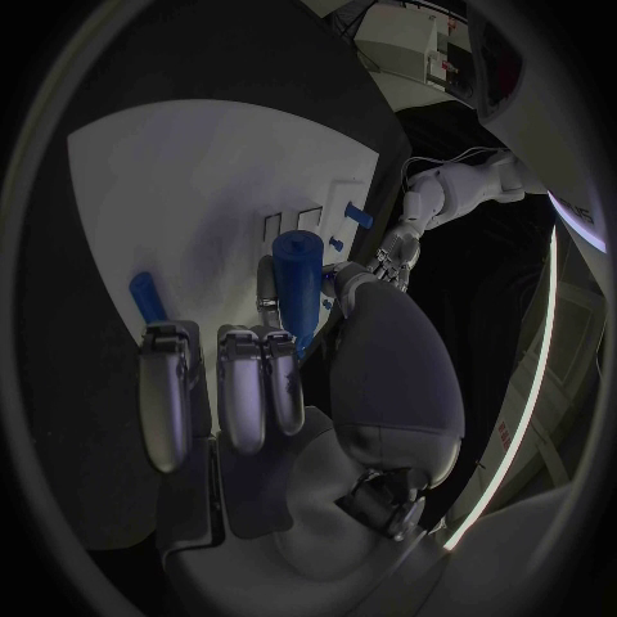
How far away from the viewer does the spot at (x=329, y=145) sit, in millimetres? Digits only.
162
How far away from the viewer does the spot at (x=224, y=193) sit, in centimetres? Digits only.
10.3
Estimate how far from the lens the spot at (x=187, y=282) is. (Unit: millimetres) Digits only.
110
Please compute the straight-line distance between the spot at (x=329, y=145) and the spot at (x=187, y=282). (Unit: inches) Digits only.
7.1
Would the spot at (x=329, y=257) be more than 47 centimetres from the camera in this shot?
no
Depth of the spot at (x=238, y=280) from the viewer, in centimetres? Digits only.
15.4
